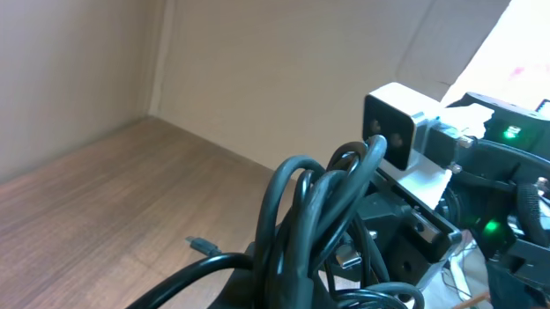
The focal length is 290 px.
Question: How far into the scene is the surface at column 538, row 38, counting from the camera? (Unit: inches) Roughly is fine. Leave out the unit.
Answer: 74

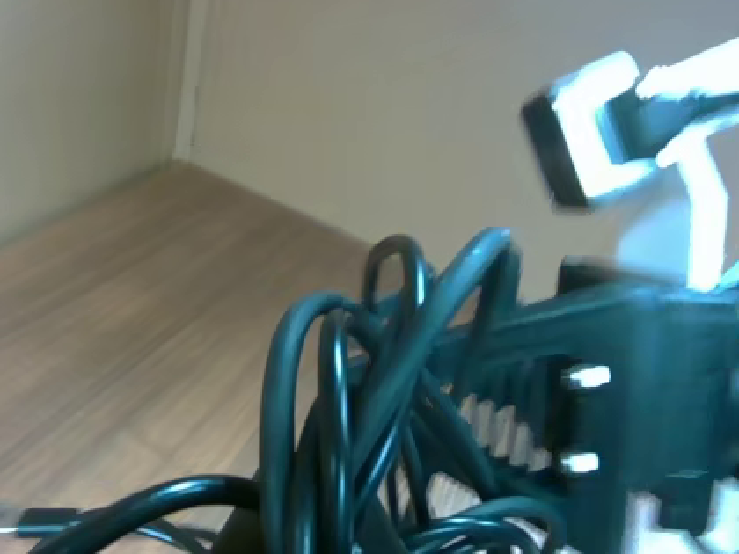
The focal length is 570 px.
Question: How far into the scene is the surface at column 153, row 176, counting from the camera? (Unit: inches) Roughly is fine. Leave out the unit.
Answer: 34

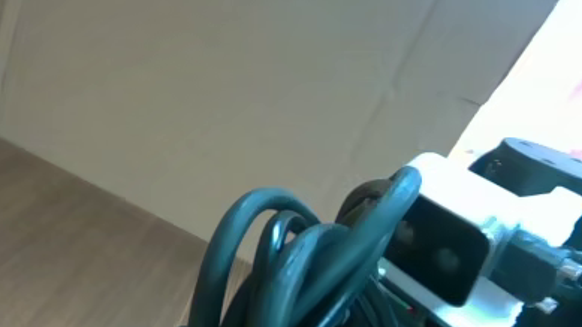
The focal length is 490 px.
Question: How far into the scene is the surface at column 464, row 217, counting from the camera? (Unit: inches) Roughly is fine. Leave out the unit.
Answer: 7

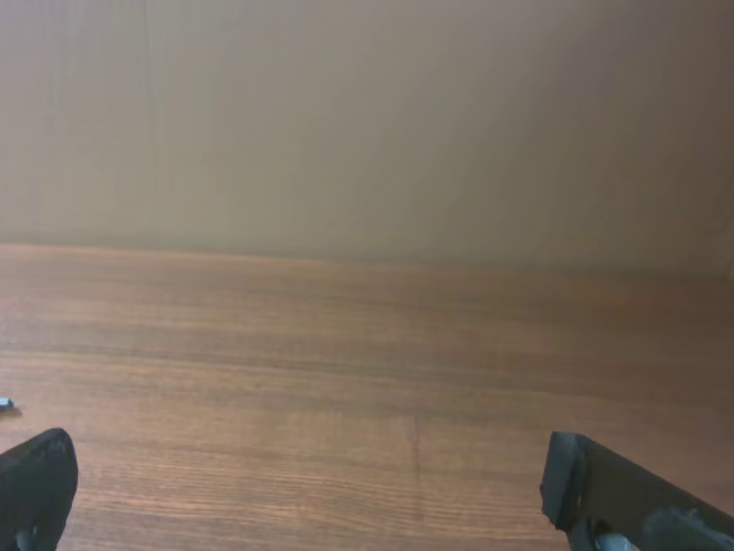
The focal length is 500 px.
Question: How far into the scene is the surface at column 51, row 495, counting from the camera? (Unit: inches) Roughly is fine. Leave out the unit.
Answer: 3

